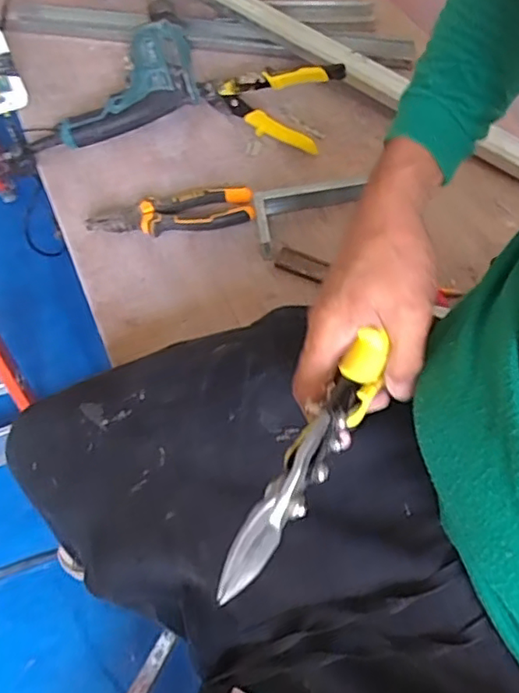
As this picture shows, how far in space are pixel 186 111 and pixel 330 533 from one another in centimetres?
58.1

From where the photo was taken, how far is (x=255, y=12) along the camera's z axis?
83.6 centimetres

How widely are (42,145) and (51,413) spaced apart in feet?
1.284

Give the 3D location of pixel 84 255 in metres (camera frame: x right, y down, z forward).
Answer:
(-0.201, -0.108, 0.695)

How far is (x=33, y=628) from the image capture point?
3.884 feet

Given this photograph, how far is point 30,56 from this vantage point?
81.8 centimetres

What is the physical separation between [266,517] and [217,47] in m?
0.710

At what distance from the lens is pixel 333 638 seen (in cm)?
42.8

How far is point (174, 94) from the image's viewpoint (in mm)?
732

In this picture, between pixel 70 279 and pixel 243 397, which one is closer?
pixel 243 397

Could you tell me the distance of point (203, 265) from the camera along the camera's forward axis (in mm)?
691

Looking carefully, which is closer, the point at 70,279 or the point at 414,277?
the point at 414,277

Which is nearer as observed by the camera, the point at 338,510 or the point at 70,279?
the point at 338,510

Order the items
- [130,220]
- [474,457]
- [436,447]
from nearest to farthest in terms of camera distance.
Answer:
[474,457], [436,447], [130,220]

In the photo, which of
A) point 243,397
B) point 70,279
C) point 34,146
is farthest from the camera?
point 70,279

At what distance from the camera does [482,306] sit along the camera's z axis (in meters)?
0.351

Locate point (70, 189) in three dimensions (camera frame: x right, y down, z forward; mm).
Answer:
(-230, -193, 721)

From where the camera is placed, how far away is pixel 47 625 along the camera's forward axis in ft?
3.879

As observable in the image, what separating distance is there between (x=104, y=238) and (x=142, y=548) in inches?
13.29

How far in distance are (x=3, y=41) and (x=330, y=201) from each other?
498 millimetres

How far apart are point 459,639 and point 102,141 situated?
652mm

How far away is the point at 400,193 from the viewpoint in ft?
1.239

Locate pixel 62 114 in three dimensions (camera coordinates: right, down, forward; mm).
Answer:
(-280, -330, 823)
